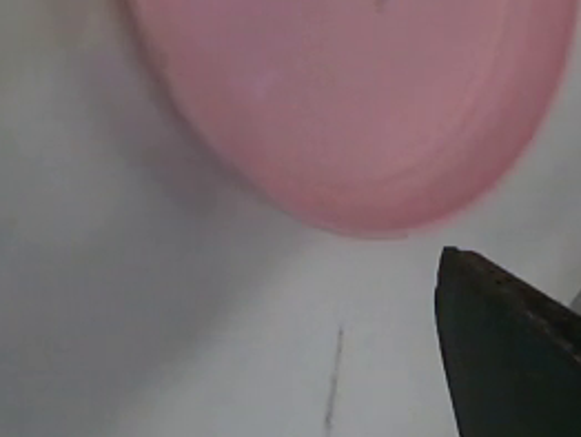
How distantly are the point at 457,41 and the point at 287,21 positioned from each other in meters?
0.08

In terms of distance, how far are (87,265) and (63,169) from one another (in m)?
0.03

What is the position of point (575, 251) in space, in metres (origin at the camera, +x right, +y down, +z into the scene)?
(0.123, 0.014, 0.388)

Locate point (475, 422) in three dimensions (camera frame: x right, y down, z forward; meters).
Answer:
(0.026, 0.029, 0.127)

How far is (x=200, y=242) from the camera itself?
258mm

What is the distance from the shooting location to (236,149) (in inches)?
10.14

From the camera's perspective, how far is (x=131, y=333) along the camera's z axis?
0.805 feet

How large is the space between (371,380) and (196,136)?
11.4 centimetres

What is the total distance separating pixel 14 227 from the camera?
219 millimetres

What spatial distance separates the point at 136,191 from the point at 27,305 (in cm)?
4.3

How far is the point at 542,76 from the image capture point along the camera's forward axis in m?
0.33

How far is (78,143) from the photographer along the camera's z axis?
22.9 cm

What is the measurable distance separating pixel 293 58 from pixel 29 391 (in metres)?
0.13

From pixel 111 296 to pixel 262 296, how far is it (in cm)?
5.4

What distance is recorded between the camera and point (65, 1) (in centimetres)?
22.2

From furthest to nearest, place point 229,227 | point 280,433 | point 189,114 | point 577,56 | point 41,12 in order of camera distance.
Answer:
point 577,56 > point 280,433 > point 229,227 > point 189,114 > point 41,12

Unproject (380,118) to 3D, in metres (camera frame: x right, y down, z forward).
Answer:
(0.030, -0.035, 0.301)

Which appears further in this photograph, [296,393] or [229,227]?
[296,393]

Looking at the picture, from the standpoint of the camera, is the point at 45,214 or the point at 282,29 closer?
the point at 45,214

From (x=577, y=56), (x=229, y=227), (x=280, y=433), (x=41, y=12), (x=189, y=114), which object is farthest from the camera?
(x=577, y=56)

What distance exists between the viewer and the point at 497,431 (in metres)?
0.12

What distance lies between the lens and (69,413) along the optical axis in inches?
9.26

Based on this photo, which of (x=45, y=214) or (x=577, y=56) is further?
(x=577, y=56)
